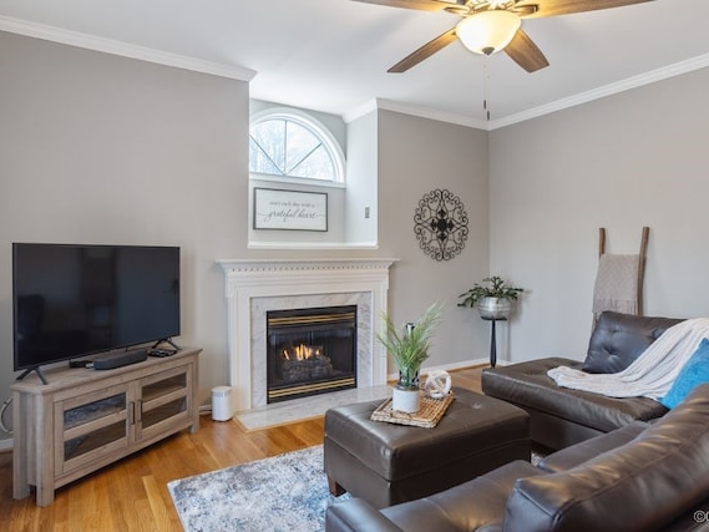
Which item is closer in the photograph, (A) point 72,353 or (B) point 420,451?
(B) point 420,451

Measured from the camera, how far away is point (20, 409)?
2.48m

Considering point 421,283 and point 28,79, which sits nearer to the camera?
point 28,79

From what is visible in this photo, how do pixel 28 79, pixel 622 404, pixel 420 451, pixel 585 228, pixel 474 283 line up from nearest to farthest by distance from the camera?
pixel 420 451
pixel 622 404
pixel 28 79
pixel 585 228
pixel 474 283

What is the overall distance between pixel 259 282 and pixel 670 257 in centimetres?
343

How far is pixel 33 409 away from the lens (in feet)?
7.93

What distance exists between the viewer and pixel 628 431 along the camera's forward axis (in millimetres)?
2028

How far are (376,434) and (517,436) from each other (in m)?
0.79

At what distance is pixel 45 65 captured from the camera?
10.3 feet

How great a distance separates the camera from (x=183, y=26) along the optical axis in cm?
305

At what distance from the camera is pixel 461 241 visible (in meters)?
5.06

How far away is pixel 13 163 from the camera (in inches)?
120

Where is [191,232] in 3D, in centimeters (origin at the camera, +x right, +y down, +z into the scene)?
(-130, -27, 365)

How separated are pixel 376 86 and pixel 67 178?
2.57 metres

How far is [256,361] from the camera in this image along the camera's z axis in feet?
12.7

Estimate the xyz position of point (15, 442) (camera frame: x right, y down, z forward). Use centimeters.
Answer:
(-179, 94, 246)

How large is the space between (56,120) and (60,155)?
24 centimetres

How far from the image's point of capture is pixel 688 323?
9.36 feet

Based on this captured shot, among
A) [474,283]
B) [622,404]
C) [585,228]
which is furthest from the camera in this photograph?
[474,283]

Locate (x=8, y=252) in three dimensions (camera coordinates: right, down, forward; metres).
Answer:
(-2.25, -0.09, 3.02)

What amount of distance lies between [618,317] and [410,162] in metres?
2.47

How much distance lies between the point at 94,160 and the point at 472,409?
306 cm

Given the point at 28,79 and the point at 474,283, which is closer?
the point at 28,79
